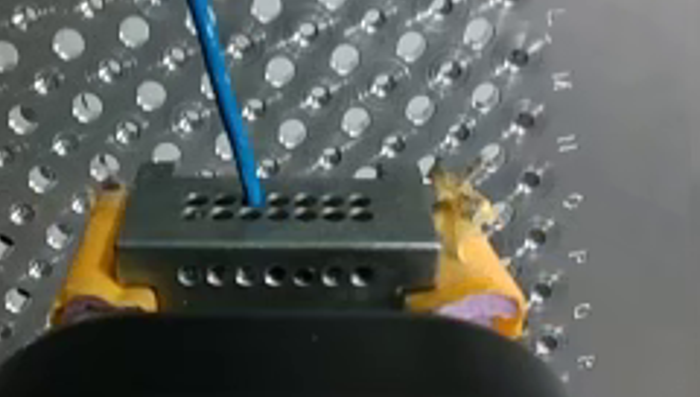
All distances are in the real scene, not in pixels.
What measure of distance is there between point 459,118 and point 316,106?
0.045 m

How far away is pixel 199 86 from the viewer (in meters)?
0.263

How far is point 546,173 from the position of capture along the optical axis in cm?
28.5

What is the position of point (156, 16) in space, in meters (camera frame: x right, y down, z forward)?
(-0.058, -0.054, 0.254)

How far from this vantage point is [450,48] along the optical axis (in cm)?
26.6

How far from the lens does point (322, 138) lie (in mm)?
274

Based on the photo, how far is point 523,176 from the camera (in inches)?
11.22

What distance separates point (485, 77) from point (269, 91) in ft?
0.217

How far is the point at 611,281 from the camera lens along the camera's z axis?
0.302m

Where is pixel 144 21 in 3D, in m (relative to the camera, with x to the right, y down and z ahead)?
(-0.061, -0.053, 0.255)

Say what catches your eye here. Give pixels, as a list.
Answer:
- blue cable (199, 1)
- connector (272, 217)

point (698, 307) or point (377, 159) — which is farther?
point (698, 307)

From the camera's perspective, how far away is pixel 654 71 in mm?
275

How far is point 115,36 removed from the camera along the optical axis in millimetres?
256

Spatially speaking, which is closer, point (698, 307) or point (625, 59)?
point (625, 59)

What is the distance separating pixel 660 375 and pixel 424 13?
155 millimetres

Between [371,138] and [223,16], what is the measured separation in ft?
0.197

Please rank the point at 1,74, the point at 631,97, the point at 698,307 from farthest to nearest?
the point at 698,307
the point at 631,97
the point at 1,74
